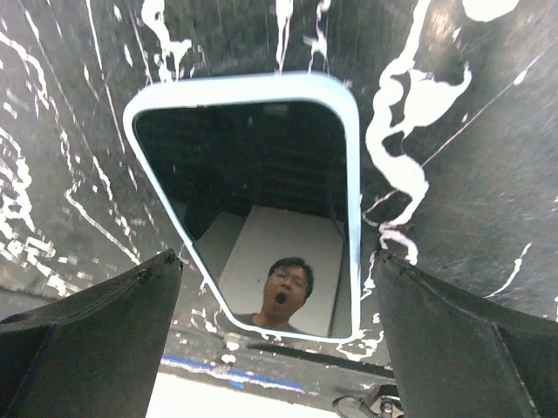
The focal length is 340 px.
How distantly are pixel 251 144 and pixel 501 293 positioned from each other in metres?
0.13

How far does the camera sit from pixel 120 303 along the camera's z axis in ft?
0.30

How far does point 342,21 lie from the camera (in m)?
0.09

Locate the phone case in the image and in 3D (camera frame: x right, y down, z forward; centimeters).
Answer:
(240, 85), at (-1.1, -3.6, 9.8)

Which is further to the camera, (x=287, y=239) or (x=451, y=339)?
(x=287, y=239)

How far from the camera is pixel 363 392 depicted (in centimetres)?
29.3

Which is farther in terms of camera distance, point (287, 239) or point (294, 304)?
point (294, 304)

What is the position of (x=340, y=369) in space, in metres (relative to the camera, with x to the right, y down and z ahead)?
(0.048, 0.124, 0.268)

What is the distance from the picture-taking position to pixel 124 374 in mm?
95

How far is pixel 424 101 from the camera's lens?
97 millimetres

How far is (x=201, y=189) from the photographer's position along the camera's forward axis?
128 mm

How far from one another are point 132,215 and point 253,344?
15.3 cm

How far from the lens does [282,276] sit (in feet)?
0.53

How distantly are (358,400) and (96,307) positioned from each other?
29.2 centimetres

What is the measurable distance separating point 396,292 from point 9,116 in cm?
16.2

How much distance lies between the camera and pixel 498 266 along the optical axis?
0.463 ft

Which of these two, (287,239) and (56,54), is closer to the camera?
(56,54)

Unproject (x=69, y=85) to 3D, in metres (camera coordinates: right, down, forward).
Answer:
(-0.073, -0.044, 0.117)
